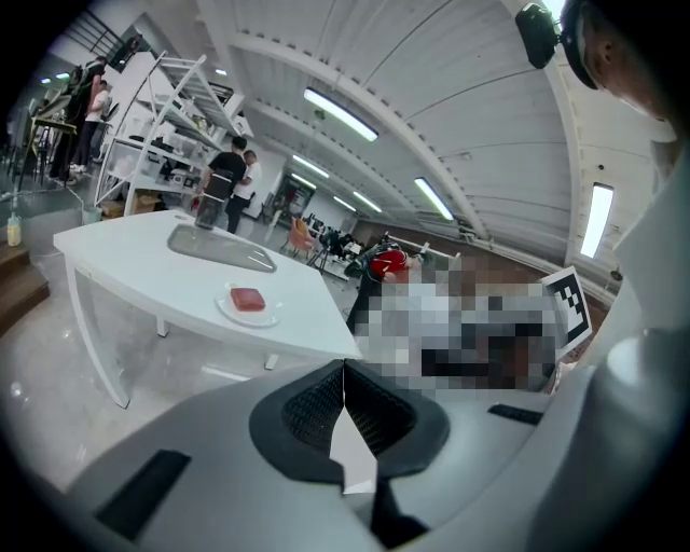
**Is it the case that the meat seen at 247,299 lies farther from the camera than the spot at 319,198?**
no

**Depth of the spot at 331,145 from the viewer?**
10.4 ft

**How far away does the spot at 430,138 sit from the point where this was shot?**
5.8 ft

